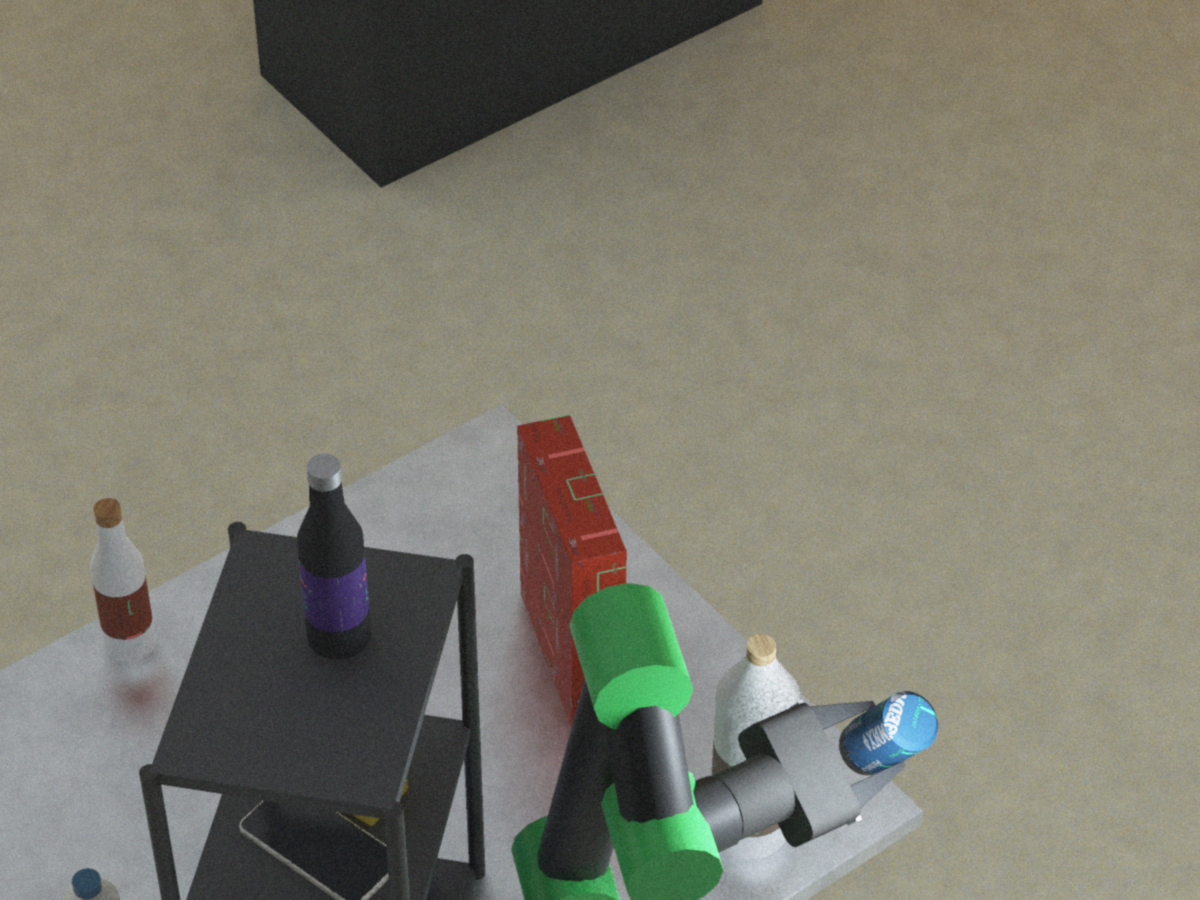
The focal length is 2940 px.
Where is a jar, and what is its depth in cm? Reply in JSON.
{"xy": [888, 733], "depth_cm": 291.1}
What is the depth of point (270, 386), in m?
4.71
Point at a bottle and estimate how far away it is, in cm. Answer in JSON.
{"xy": [120, 588], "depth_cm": 329.8}
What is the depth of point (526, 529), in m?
3.34
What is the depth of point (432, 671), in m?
2.73
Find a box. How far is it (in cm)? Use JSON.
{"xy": [562, 543], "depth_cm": 314.6}
